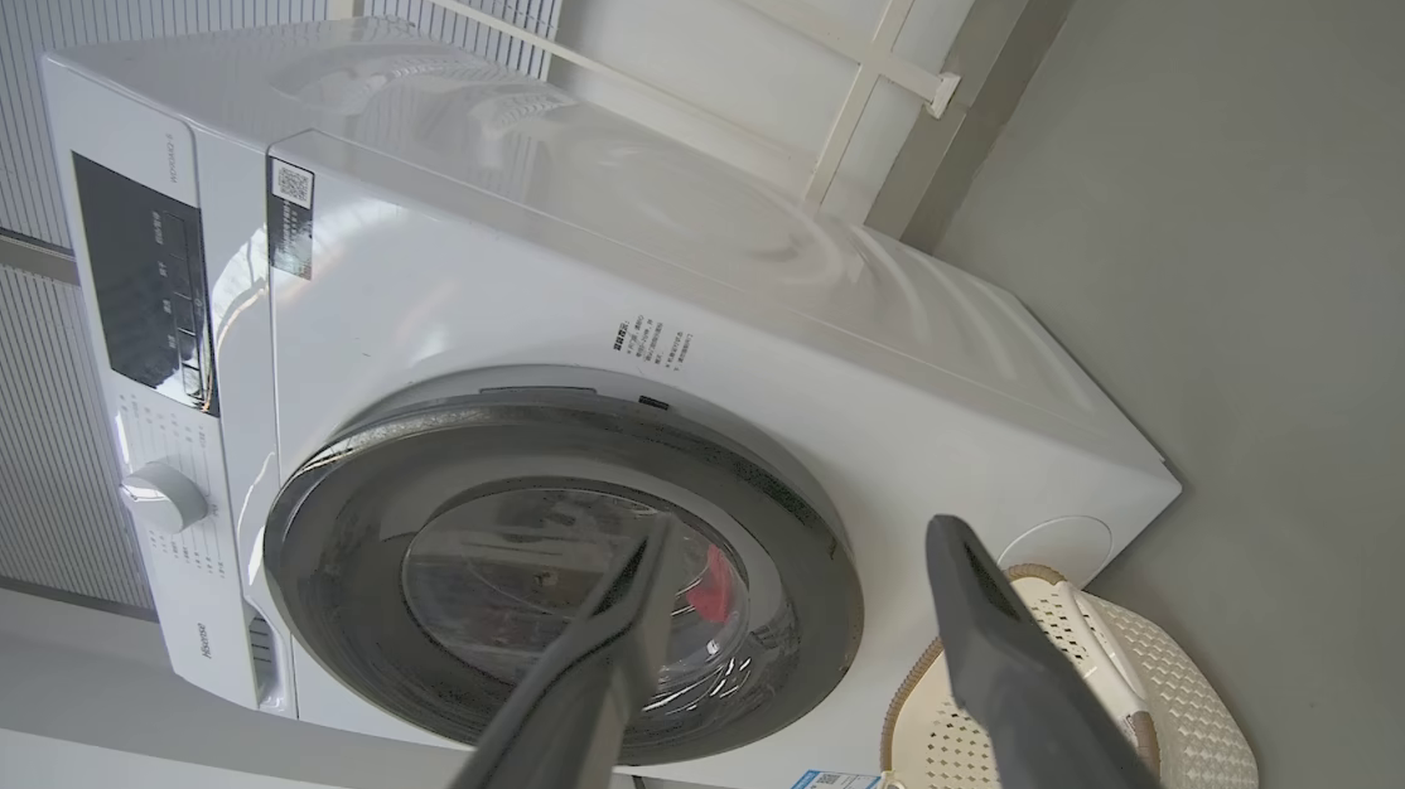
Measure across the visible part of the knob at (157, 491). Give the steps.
Physical size ≈ 5.4 cm
Opposite edges: (136, 470), (191, 525)
Size in pixels = √((191 − 136)² + (525 − 470)²) = 78 px
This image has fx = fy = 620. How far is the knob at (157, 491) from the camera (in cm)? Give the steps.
Distance from the camera = focal length × physical size / size in pixels = 620 × 5.4 / 78 = 42.9 cm
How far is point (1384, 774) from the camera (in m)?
0.339
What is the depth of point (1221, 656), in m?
0.453
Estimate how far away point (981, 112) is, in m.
0.999
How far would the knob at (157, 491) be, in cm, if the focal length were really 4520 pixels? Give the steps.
Distance from the camera = focal length × physical size / size in pixels = 4520 × 5.4 / 78 = 312.9 cm
